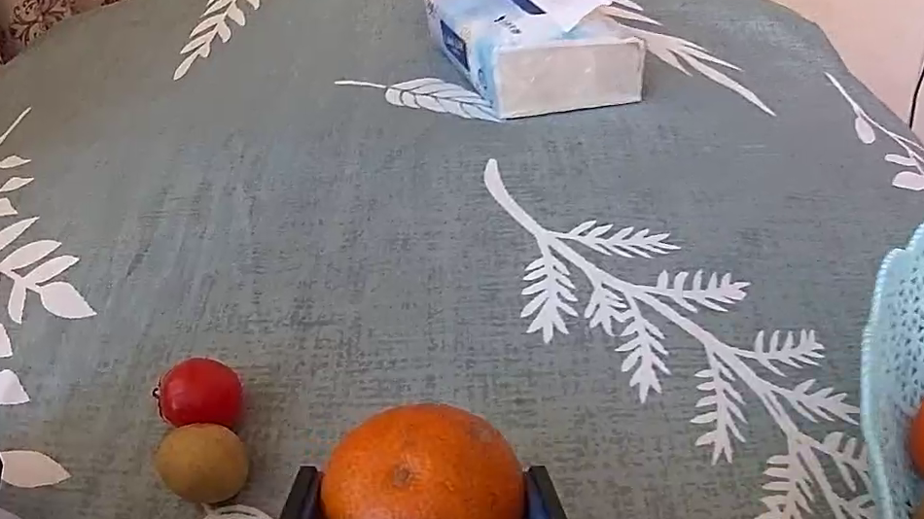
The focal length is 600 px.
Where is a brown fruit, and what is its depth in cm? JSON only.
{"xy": [199, 459], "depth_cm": 16.3}
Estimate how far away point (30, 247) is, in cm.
26.5
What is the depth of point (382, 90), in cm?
32.8
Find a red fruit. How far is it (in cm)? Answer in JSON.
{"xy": [199, 388], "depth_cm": 17.9}
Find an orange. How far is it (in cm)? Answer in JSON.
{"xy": [421, 489], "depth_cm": 10.2}
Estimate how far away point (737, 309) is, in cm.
21.2
